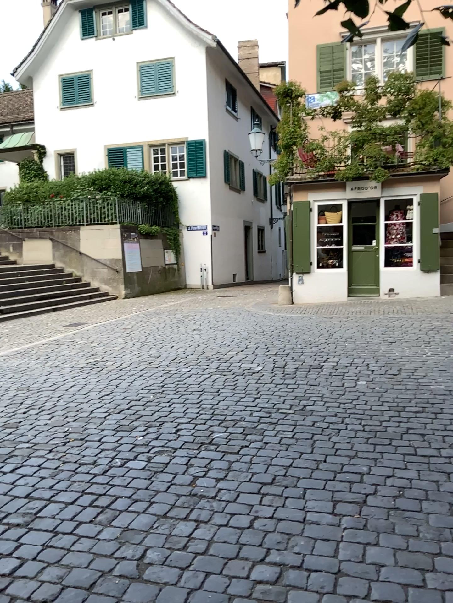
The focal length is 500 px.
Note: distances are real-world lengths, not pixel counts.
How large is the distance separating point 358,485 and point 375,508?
0.27 meters

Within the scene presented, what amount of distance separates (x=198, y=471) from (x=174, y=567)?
98 cm

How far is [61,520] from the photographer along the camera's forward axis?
279 cm

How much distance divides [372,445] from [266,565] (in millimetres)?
1525

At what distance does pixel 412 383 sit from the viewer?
4910 millimetres

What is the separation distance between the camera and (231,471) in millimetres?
3287

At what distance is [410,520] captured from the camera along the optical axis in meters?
2.61

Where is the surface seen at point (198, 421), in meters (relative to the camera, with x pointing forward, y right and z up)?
(4.22, -0.25, -1.03)

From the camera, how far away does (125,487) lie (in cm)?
313

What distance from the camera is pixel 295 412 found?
4.33 meters

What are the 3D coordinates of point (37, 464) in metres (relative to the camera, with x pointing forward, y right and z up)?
(3.56, -1.35, -1.17)

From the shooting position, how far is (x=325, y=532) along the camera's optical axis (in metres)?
2.55

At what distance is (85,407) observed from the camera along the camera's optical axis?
15.4 ft

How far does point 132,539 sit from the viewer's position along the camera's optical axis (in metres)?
2.57

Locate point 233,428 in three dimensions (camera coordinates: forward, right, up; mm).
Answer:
(4023, 49, -1037)
